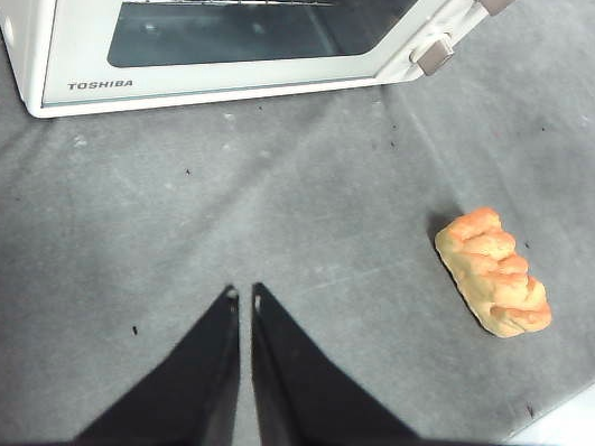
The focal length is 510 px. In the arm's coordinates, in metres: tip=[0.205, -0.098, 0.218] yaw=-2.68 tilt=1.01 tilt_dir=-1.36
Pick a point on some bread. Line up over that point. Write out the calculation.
Bread: at (504, 297)
Where the gripper would land: (118, 417)
Gap right in the picture ≈ 0.280 m
Gap up in the picture ≈ 0.095 m
Picture right, in the arm's axes = (cos(yaw), sin(yaw)) = (cos(-2.68), sin(-2.68)) = (-0.895, -0.445)
Picture up, in the arm's axes = (-sin(yaw), cos(yaw)) = (0.445, -0.895)
Move = gap right × picture right + gap up × picture up = 0.280 × (-0.895, -0.445) + 0.095 × (0.445, -0.895) = (-0.208, -0.210) m
Goal = tip + move = (0.205, -0.098) + (-0.208, -0.210) = (-0.003, -0.308) m
Distance to move = √((-0.208)² + (-0.210)²) = 0.296 m
Lined up already (within 0.02 m)? 0.296 ≥ 0.02, so no
